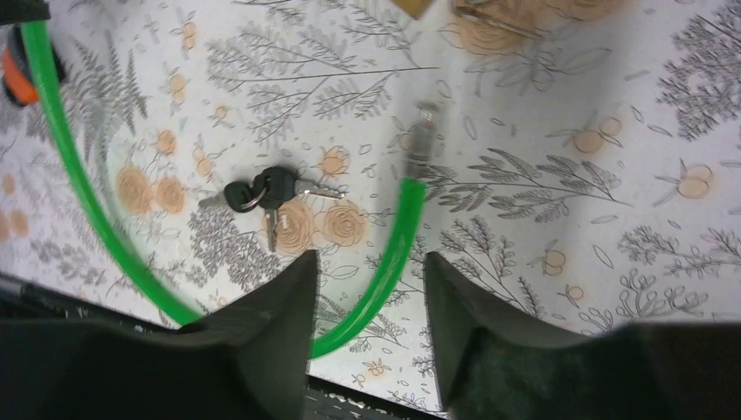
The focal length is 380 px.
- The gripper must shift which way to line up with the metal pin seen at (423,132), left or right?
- My answer: right.
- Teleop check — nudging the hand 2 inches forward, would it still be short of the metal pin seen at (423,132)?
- Yep.
